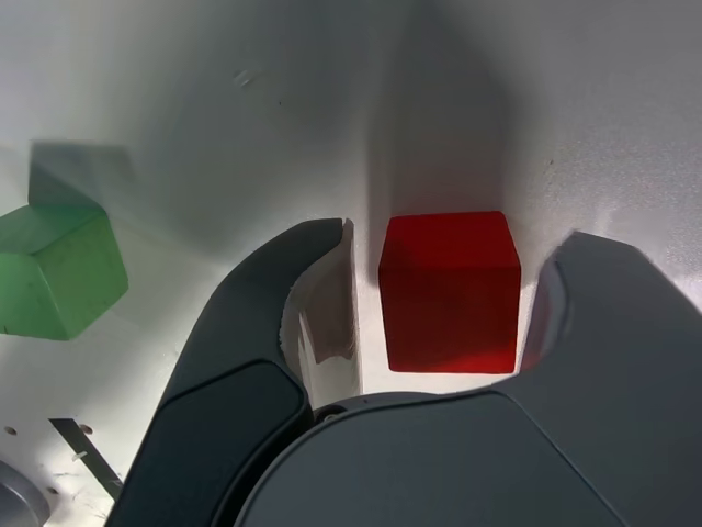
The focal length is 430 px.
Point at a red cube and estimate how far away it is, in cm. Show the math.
Pixel: (450, 292)
Edges: (380, 292), (519, 292)
Size in pixels = 519 − 380 = 139 px
True size ≈ 3.8 cm
Depth = focal length × true size / size in pixels = 430 × 3.8 / 139 = 11.8 cm
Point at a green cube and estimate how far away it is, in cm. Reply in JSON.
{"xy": [55, 269], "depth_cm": 15.6}
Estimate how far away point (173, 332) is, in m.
0.210
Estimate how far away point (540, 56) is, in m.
0.124
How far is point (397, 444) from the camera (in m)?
0.055
